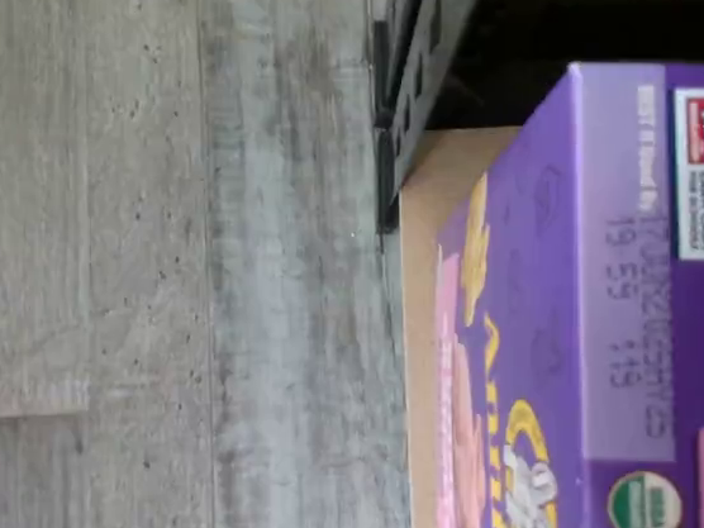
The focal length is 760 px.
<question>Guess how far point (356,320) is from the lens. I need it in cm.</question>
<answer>Approx. 37.9 cm</answer>
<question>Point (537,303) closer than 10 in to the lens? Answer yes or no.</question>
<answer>Yes</answer>
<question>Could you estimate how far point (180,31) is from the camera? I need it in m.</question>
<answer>Approx. 0.393 m</answer>
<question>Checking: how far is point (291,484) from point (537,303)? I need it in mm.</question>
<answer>Approx. 266 mm</answer>
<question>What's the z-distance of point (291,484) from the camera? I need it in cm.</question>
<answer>Approx. 36.8 cm</answer>
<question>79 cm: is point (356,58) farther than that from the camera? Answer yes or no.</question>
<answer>No</answer>
